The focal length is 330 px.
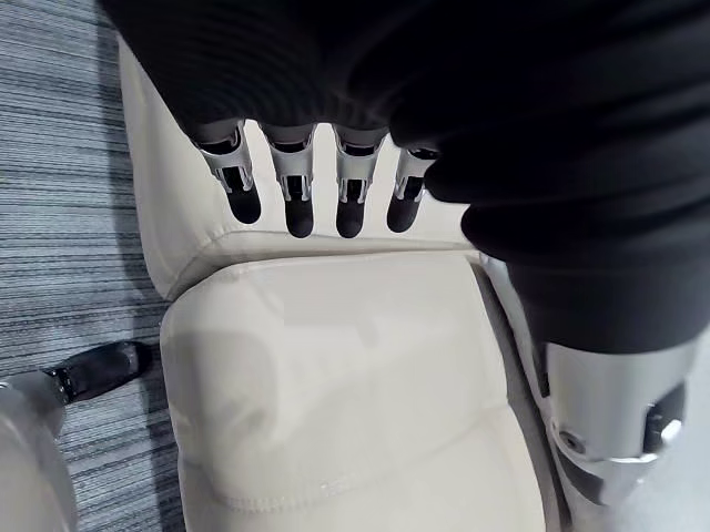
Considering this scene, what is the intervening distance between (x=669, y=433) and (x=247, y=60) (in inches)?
5.24

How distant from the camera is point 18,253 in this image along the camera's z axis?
20.02 inches

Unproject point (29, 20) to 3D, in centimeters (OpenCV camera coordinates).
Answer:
(-56.6, -43.3, 54.7)

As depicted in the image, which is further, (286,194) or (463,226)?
(286,194)

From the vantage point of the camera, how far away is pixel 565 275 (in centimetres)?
7.2

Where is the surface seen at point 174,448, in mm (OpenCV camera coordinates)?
(-322, 292, 571)

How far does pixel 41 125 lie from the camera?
542mm

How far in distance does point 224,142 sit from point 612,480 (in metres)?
0.152

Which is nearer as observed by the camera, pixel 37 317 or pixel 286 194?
pixel 286 194

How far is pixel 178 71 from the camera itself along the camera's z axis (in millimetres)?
68

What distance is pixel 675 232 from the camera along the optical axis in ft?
0.194

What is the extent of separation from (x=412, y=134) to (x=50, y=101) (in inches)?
30.07

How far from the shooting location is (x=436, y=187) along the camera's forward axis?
7.7 centimetres

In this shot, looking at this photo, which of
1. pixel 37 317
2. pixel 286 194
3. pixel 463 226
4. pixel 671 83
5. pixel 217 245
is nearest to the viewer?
pixel 671 83

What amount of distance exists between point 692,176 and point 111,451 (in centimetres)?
71.6

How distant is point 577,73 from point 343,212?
118mm

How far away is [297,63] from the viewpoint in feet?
0.215

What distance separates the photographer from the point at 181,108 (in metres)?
0.081

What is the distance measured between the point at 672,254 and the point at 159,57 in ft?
0.344

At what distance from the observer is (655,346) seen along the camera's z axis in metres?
0.084

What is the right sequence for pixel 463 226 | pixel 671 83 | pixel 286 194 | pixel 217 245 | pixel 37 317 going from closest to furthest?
pixel 671 83, pixel 463 226, pixel 286 194, pixel 217 245, pixel 37 317

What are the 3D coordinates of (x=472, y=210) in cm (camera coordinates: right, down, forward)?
(2.5, -1.5, 7.7)
